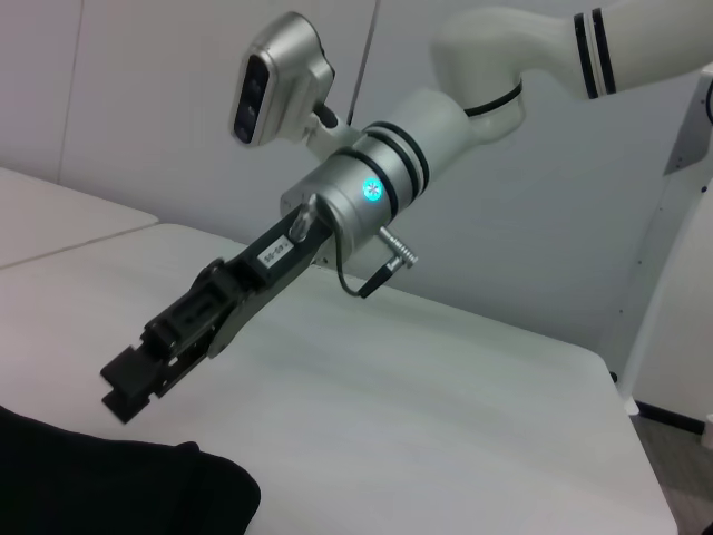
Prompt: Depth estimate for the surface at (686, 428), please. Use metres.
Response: Approximately 1.965 m.

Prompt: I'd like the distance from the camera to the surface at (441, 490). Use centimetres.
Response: I'd say 42.7 cm.

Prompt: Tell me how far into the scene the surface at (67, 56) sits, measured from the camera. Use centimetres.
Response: The camera is 86.4 cm from the surface at (67, 56).

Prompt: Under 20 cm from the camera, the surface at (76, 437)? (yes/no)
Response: no

